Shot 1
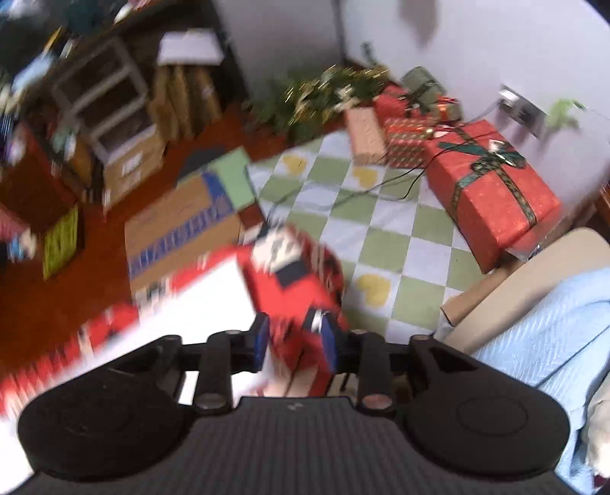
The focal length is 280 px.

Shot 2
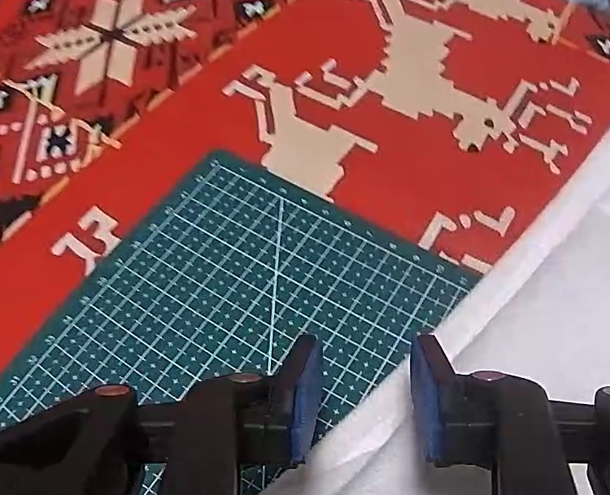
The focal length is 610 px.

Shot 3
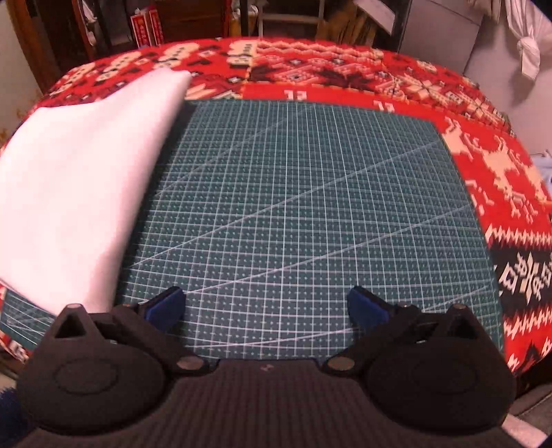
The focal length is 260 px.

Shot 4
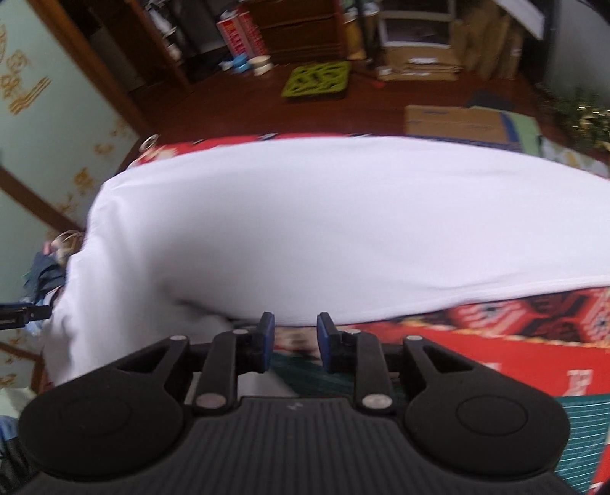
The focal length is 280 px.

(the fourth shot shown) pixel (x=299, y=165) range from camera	0.307 m
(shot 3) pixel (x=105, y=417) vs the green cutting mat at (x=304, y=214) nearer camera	pixel (x=105, y=417)
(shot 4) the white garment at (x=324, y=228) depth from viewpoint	0.263 m
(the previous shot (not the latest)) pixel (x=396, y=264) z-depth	0.167 m
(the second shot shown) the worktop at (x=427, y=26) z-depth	0.330 m
